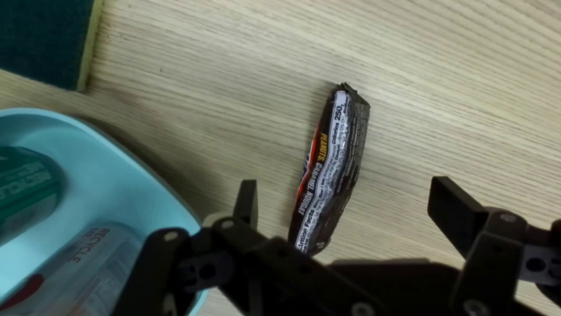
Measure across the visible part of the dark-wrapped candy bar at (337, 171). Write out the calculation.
True span ~ 3.7 cm
Edge pixels: (305, 162), (358, 178)
Span in the image = sqrt((358 - 305)**2 + (178 - 162)**2) = 55 px
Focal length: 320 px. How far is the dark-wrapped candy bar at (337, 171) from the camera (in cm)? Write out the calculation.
Distance from the camera = focal length * true span / span in the image = 320 * 3.7 / 55 = 21.5 cm
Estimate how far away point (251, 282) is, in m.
0.098
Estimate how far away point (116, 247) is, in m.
0.210
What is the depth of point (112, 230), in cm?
22.2
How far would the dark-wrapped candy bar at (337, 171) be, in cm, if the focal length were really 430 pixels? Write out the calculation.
Distance from the camera = focal length * true span / span in the image = 430 * 3.7 / 55 = 28.9 cm
